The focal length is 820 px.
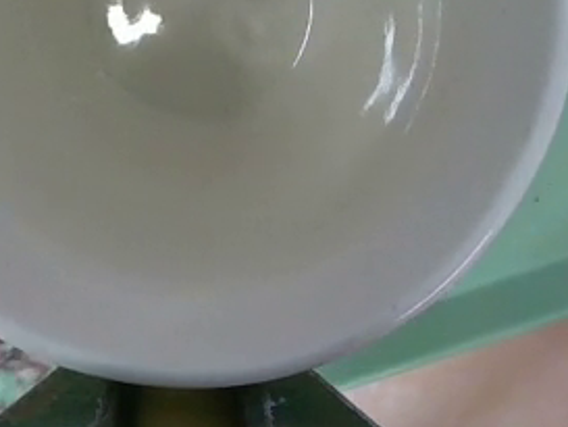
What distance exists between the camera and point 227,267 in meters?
0.107

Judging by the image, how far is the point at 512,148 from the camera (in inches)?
3.89

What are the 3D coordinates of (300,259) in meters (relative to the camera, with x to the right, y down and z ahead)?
(0.002, 0.006, 0.107)

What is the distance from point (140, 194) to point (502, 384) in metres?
0.198

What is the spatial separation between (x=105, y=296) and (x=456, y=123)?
0.051 m

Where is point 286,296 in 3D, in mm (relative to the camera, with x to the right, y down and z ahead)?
(0, 10, 101)

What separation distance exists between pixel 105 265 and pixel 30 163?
0.020 meters

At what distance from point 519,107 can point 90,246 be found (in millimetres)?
56

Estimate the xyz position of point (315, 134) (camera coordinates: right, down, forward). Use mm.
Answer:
(5, -12, 129)

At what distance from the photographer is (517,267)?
268 mm

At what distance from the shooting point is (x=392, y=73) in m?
0.123

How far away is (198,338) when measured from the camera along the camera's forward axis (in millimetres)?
97

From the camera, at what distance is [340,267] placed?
0.103 metres

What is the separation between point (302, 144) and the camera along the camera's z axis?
0.128 metres

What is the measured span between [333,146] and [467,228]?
0.107ft

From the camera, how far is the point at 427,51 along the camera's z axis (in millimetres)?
118

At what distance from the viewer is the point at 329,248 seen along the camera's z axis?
10.7 cm
